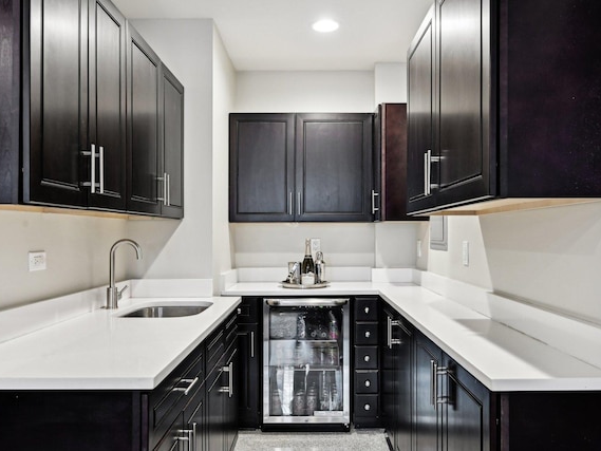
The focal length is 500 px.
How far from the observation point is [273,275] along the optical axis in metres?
4.09

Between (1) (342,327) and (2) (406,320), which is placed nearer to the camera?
(2) (406,320)

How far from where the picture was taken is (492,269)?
236cm

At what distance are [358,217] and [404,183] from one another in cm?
45

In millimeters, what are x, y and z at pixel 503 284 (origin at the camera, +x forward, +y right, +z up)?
(2232, 906, -264)

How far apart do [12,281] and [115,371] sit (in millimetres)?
808

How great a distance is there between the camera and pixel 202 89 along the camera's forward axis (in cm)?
322

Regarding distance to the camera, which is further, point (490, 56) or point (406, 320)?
point (406, 320)

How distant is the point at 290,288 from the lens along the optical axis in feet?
11.6

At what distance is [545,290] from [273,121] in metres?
2.51

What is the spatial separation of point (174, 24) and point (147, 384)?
8.19 feet

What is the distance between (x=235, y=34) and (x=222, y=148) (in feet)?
2.52

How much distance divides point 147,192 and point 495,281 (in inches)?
68.4

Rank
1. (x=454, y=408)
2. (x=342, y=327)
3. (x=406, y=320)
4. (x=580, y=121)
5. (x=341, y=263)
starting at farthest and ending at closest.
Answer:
1. (x=341, y=263)
2. (x=342, y=327)
3. (x=406, y=320)
4. (x=454, y=408)
5. (x=580, y=121)

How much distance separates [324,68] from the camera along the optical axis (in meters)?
4.09

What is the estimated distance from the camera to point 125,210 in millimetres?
2228

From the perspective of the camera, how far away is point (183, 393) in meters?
1.81

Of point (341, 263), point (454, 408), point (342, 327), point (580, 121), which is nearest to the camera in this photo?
point (580, 121)

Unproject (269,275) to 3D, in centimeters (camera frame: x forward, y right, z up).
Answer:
(409, -25, -40)

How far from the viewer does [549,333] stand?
1.73m

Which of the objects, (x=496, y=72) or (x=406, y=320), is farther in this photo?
(x=406, y=320)

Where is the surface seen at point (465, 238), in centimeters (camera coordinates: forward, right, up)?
(276, 91, -7)

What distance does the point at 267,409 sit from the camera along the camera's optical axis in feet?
11.1
